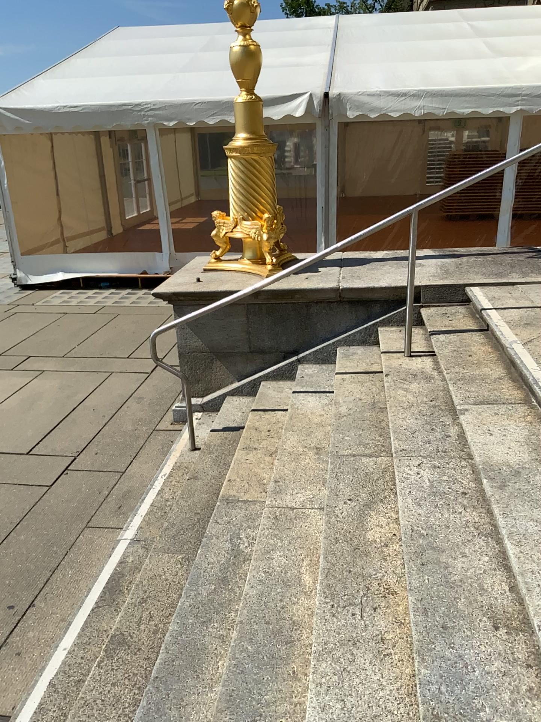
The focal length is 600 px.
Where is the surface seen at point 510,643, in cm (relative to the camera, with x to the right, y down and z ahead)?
(67, 81, 168)

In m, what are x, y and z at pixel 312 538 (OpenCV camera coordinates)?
(0.18, 0.79, 2.54)

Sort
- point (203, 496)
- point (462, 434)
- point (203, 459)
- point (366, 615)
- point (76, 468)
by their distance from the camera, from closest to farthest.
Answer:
point (366, 615) < point (462, 434) < point (203, 496) < point (203, 459) < point (76, 468)

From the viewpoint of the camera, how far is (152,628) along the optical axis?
2506 millimetres

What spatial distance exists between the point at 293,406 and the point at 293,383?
1.25 feet

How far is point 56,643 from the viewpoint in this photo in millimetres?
2729

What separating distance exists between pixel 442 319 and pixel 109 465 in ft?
8.52

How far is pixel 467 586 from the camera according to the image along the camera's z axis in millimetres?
1879

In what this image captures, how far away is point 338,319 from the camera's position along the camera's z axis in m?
4.59

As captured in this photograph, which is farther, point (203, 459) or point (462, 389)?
point (203, 459)

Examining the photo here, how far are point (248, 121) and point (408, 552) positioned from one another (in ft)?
12.0

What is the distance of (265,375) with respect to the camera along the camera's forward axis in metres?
4.71

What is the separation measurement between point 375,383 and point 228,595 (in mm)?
1716

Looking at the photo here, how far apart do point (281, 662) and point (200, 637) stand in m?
0.42

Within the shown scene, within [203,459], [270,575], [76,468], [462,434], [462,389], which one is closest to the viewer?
[270,575]

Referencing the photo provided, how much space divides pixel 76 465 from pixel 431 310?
2830mm

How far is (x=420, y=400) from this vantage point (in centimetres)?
321

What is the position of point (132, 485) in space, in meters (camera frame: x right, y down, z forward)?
(-0.94, 0.91, 4.12)

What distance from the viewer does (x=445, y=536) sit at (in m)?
2.12

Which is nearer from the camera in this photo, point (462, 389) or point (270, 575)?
point (270, 575)

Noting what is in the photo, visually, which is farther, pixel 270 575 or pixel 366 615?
pixel 270 575

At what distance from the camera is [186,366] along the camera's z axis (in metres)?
4.88

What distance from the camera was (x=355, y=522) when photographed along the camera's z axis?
2498mm
